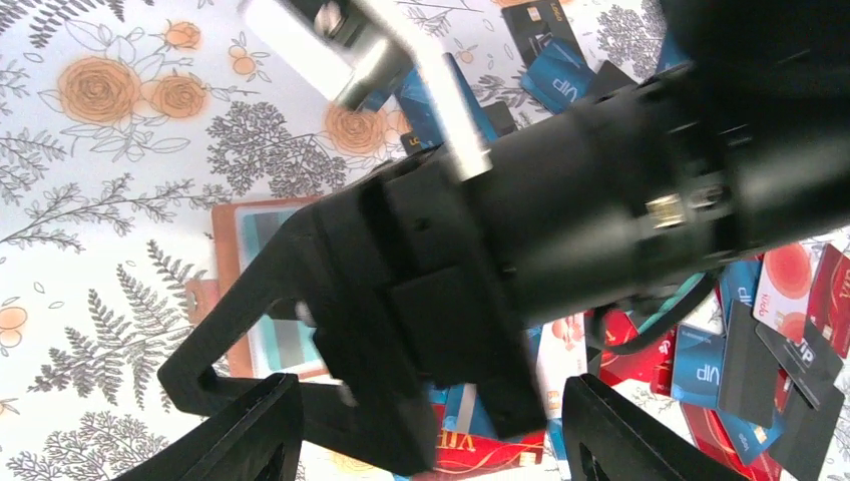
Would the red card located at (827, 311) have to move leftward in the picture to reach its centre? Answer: Yes
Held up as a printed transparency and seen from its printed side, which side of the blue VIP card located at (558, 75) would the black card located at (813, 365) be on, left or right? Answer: Right
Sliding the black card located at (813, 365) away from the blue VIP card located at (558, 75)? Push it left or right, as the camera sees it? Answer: Right
